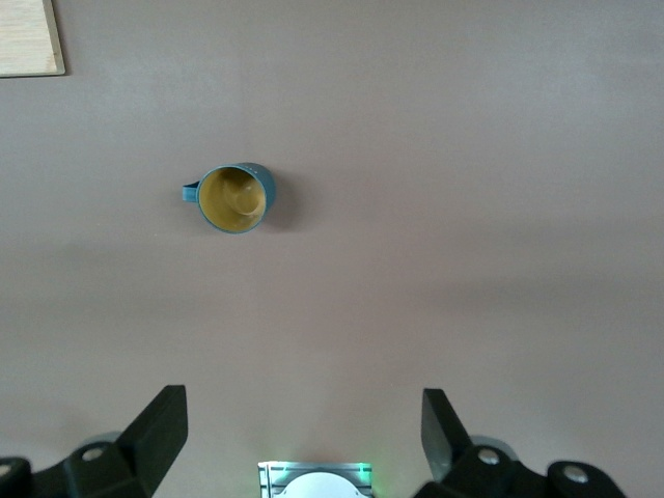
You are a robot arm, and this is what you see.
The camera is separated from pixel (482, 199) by 55.5 cm.
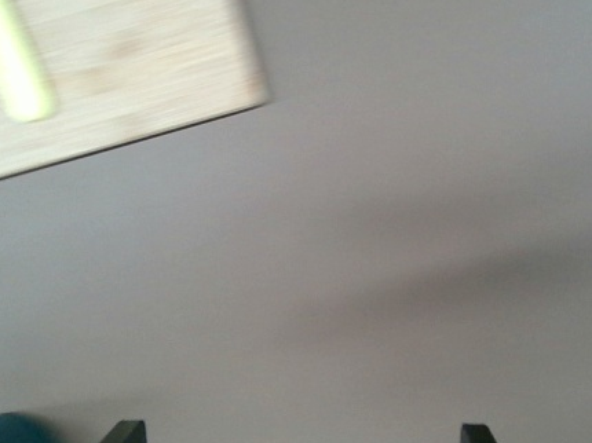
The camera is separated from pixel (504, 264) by 42.3 cm.
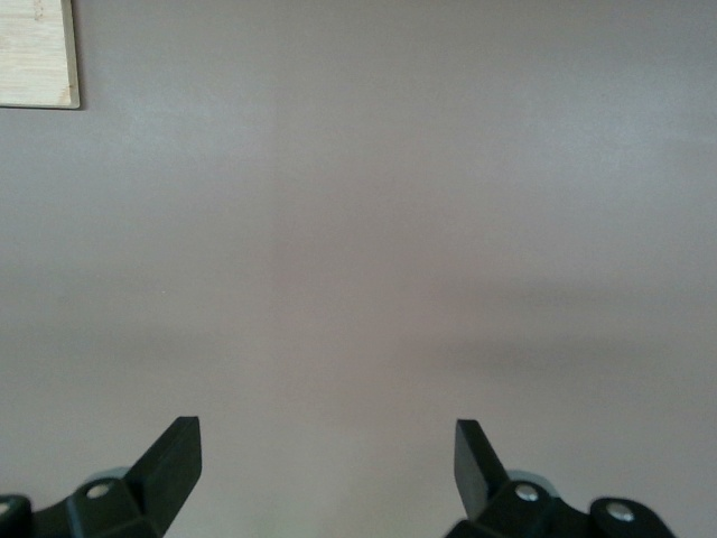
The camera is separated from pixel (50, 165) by 51.9 cm.
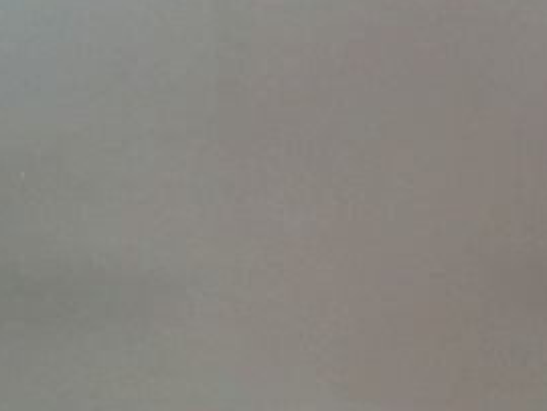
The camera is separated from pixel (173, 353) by 60.2 cm.
